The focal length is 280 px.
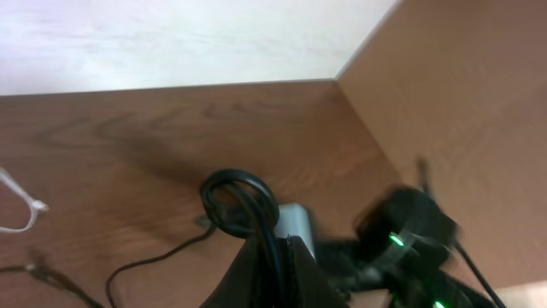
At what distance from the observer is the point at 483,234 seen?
751mm

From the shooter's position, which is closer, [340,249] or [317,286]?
[317,286]

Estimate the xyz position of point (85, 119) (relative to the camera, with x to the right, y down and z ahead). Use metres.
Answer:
(-0.382, -0.070, 0.551)

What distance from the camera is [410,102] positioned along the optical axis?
0.843 m

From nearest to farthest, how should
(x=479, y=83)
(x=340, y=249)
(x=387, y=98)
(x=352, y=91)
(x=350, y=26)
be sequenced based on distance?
(x=340, y=249) < (x=479, y=83) < (x=350, y=26) < (x=387, y=98) < (x=352, y=91)

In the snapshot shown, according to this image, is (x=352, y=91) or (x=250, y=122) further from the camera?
(x=352, y=91)

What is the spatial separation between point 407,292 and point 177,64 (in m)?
0.621

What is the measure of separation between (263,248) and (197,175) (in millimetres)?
536

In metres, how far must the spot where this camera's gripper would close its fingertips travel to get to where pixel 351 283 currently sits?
0.195

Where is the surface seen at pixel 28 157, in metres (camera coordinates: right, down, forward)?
(-0.425, 0.006, 0.472)

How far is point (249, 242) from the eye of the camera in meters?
0.086

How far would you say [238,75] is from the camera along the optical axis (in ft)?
2.557

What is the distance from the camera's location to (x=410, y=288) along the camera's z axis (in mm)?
244

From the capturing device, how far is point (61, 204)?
0.459 meters

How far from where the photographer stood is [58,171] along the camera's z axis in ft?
1.581

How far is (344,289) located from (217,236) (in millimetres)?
344

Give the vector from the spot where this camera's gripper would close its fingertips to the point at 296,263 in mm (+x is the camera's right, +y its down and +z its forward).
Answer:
(6, -5, -21)

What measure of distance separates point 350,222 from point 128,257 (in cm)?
50.9

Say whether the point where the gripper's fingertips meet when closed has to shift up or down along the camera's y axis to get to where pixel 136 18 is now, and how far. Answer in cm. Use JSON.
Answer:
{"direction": "up", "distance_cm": 28.2}

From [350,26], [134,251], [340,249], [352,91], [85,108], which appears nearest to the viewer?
[340,249]

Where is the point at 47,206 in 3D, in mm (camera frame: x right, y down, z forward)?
(-372, 85, 448)

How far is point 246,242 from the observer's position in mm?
87

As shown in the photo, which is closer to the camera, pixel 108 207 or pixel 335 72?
pixel 108 207

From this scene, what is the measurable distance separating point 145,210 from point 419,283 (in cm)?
45.6

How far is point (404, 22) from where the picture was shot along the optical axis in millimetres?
812

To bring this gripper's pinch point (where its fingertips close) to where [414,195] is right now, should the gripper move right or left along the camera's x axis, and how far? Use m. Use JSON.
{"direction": "right", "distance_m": 0.128}

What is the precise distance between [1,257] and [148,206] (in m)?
0.203
